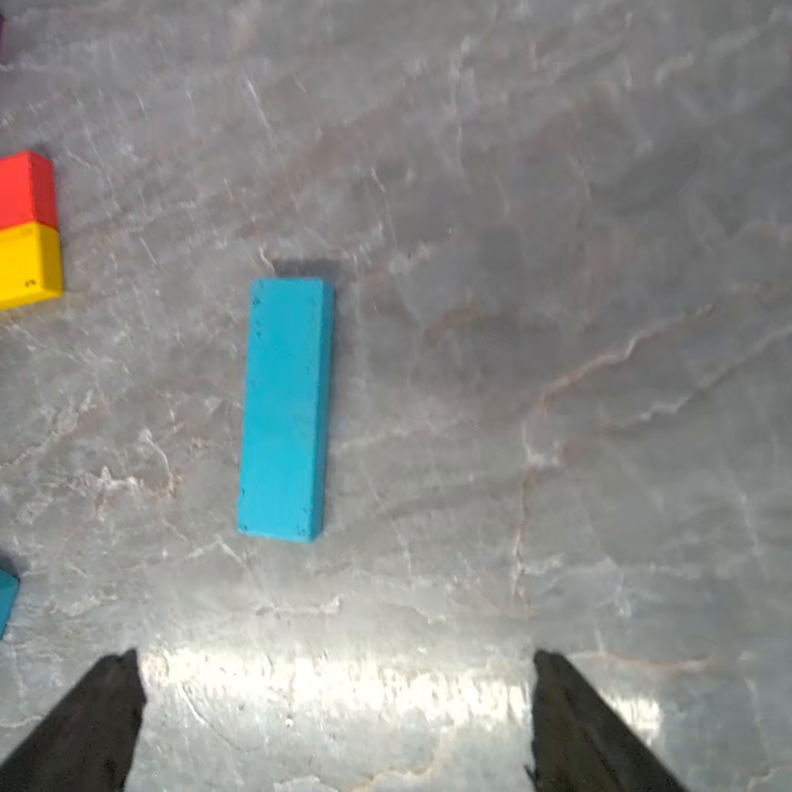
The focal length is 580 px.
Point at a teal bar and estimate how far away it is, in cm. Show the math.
Position in the image: (287, 409)
Opposite edges: (243, 406), (328, 411)
Apparent span = sqrt((328 - 243)^2 + (411 - 406)^2) = 85 px
Physical span ≈ 3.2 cm
Depth = focal length * physical span / apparent span = 580 * 3.2 / 85 = 21.8 cm
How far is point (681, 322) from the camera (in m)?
0.193
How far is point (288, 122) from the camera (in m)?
0.234
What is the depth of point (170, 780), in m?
0.233
